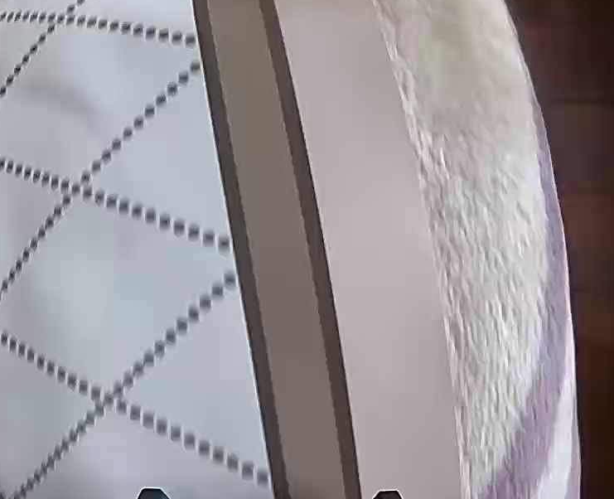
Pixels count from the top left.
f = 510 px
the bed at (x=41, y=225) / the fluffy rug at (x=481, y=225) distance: 142mm
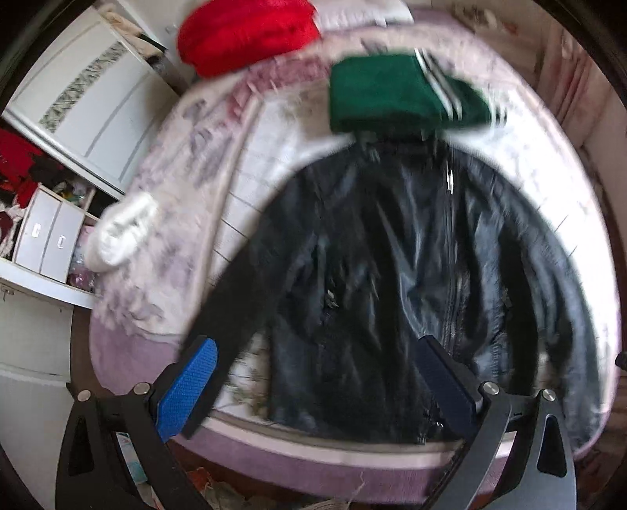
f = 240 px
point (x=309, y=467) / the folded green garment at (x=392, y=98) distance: 661mm
